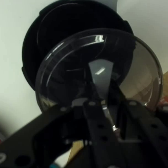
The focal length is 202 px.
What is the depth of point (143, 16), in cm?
27.3
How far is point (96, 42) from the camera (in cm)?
16.9
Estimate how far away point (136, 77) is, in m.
0.179
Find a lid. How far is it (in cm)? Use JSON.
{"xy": [61, 77], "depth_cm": 18.0}
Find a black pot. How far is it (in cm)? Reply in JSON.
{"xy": [59, 22], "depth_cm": 19.3}
